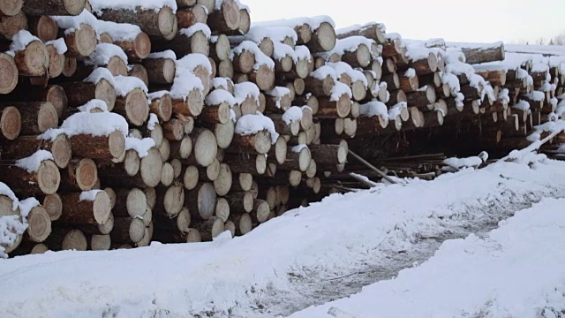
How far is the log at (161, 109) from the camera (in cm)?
526.6
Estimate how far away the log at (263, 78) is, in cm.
649.2
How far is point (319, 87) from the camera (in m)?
7.148
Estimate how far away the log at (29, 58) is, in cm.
429.7
